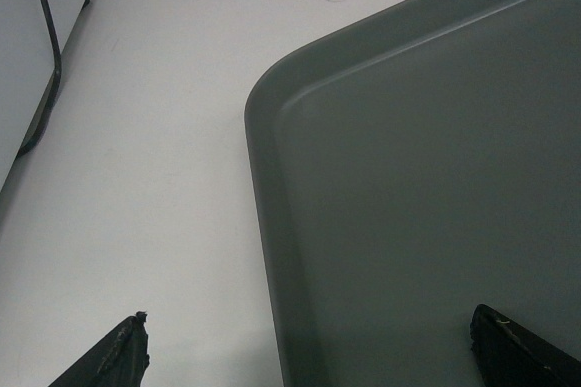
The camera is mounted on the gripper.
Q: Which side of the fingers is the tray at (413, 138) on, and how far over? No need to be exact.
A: I'd say 47 millimetres right.
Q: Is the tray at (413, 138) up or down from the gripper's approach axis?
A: Shift up.
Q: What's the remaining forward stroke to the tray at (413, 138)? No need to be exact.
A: It's 72 millimetres.
